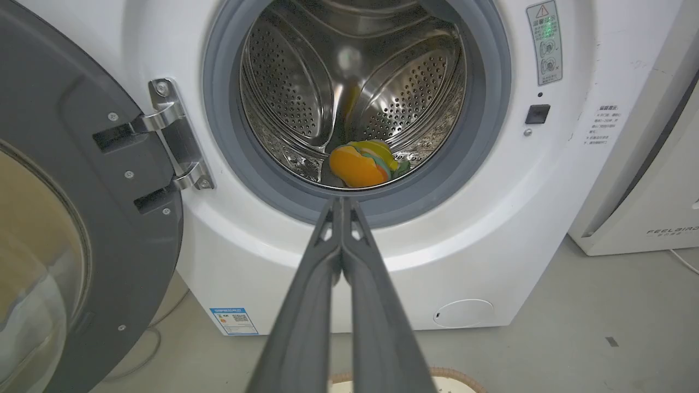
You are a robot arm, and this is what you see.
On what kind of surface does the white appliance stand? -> The appliance stands on a plain gray floor.
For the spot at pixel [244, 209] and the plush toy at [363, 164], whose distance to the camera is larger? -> The plush toy at [363, 164] is further.
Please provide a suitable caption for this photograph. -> A robotic gripper faces an open front-loading washing machine with a colorful soft item inside.
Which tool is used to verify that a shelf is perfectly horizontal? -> A spirit level
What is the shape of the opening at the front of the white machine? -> The opening is round.
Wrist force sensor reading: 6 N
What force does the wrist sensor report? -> The wrist sensor reports a force of 6 N.
